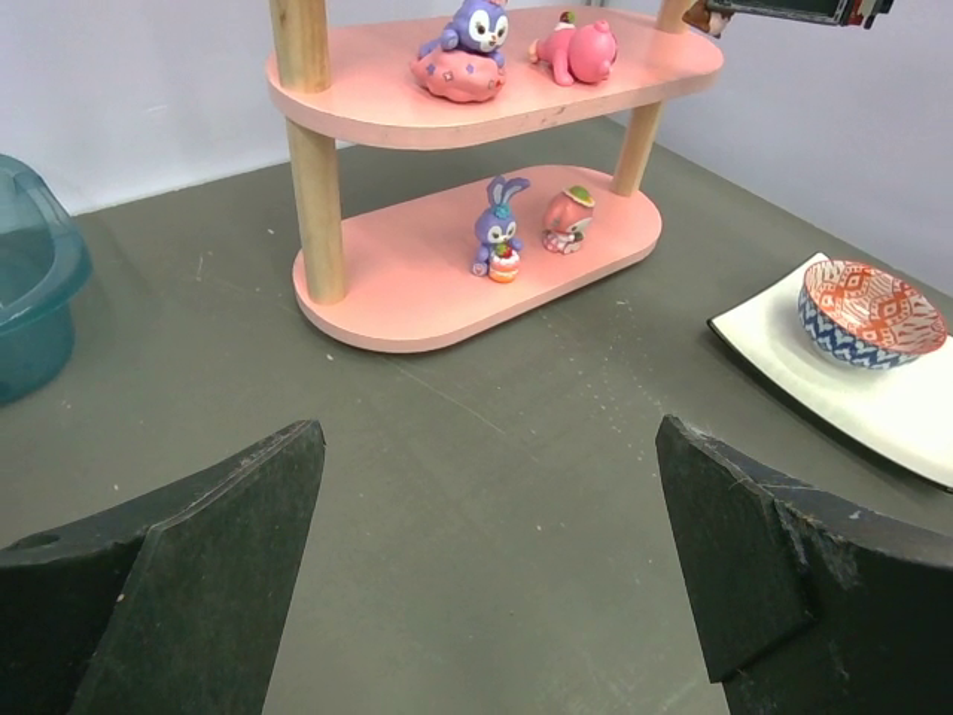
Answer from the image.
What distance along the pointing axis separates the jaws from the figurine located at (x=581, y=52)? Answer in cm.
~32.8 cm
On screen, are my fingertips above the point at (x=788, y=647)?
yes
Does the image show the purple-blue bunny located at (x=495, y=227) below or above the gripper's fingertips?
above
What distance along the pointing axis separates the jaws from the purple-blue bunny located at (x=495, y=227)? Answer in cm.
~31.2 cm
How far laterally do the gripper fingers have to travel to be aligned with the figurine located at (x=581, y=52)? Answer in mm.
61 mm right
